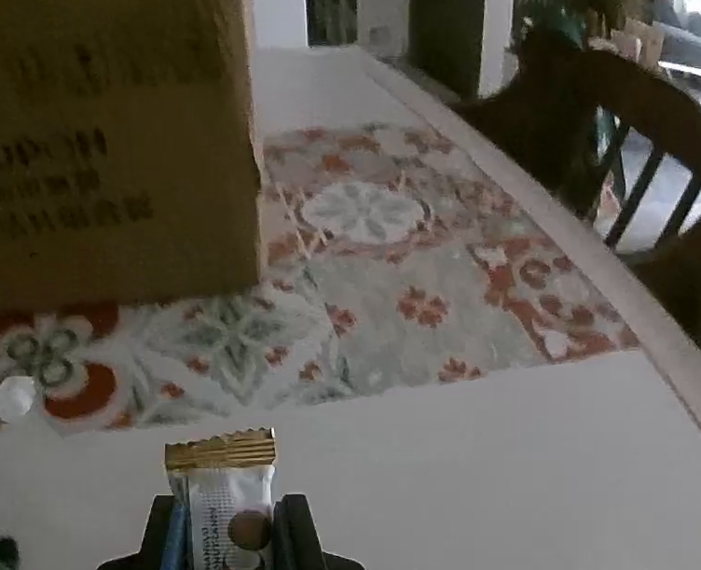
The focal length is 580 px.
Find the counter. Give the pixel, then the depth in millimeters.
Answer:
(501,480), 199 millimeters

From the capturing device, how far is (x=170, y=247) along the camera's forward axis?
250mm

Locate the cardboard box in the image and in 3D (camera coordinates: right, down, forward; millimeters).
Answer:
(25, 161), at (-131, -55, 208)

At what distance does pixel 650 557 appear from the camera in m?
0.173

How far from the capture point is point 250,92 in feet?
0.726

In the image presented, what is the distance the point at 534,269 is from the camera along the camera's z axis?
0.313 meters

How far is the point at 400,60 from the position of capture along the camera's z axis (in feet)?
11.523

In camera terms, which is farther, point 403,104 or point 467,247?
point 403,104

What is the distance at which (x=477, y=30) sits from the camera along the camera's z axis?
2646 millimetres

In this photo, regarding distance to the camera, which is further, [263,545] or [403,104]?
[403,104]

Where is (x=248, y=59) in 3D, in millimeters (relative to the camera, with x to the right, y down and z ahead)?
(-36, -90, 213)

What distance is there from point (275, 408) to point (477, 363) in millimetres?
92

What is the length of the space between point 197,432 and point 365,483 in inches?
2.64

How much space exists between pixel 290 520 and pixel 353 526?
0.089 m

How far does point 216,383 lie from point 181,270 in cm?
6.2

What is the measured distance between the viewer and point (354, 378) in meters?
0.237

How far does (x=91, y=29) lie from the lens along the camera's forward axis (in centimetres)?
18.4

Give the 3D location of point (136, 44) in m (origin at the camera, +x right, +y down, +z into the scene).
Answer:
(-0.075, -0.093, 0.193)

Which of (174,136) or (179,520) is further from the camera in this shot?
(174,136)
